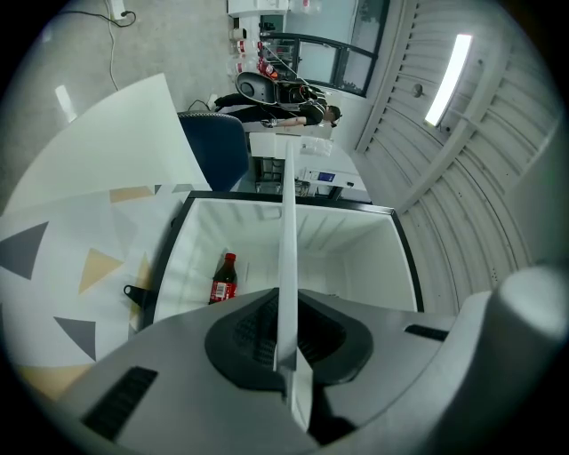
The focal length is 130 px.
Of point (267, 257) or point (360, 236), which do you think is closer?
point (360, 236)

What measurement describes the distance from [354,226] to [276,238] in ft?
0.613

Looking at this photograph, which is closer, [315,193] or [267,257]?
[267,257]

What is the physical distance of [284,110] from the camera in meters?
1.261

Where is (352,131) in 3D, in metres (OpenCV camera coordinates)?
(1.509, -2.048, 2.396)

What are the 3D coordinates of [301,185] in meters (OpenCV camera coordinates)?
(0.541, -1.184, 3.834)

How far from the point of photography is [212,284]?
0.939ft

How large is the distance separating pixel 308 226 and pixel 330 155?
10.798ft

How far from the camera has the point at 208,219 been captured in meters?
0.258

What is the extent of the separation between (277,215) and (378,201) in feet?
8.447

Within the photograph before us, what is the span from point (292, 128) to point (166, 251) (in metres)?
2.770

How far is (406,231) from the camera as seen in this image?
5.186ft

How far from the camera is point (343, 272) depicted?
376 millimetres

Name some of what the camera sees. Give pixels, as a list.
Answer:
- shelf (286, 241)

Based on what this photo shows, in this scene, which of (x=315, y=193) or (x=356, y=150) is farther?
(x=315, y=193)

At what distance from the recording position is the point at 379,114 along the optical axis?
189.6 cm

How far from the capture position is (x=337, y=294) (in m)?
0.342

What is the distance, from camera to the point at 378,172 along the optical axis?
2.246 meters
